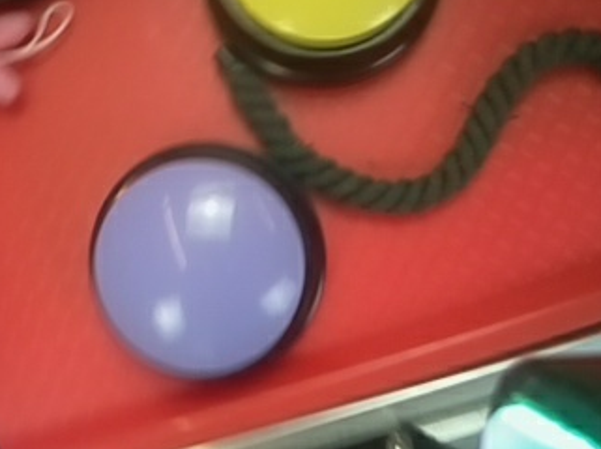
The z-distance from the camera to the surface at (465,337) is 0.226 m.
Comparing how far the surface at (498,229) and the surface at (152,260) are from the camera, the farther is the surface at (498,229).
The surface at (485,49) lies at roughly 0.241 m from the camera.
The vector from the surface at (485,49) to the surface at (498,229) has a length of 0.069 m.
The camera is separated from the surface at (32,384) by 0.234 m.
